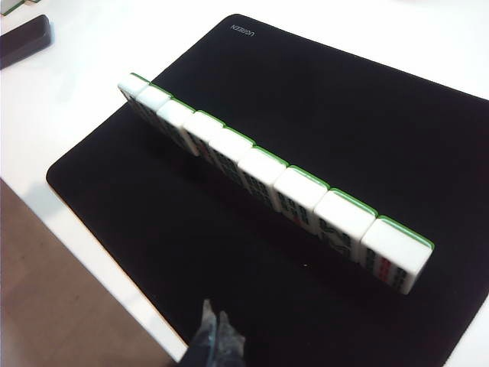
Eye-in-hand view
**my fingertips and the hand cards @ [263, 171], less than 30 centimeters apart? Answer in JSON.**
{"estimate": true}

